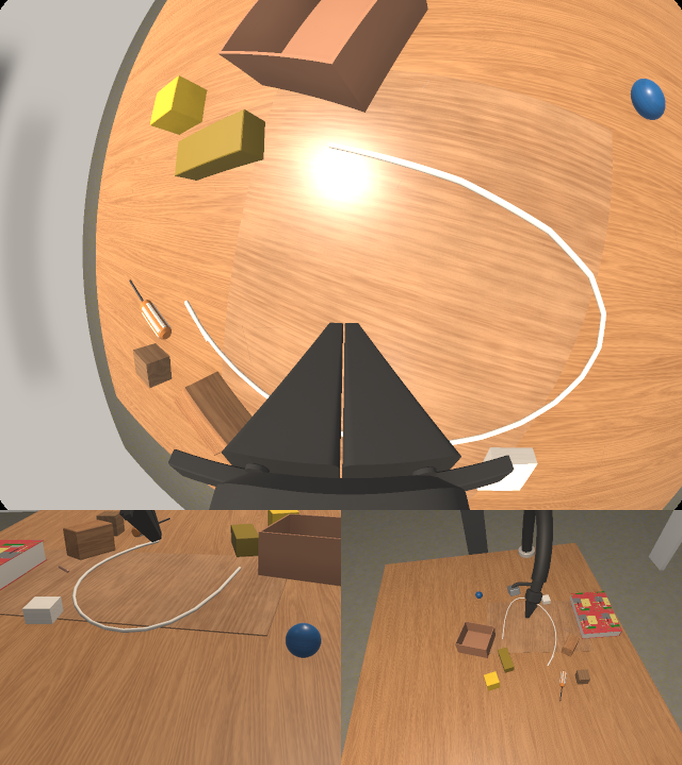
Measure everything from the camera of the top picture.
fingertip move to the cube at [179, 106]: left by 16.6 centimetres / up by 13.6 centimetres / forward by 14.7 centimetres
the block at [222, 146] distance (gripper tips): 16.5 centimetres
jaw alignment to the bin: left by 2.1 centimetres / up by 18.0 centimetres
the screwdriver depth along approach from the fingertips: 10.6 centimetres
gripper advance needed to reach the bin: 14.1 centimetres
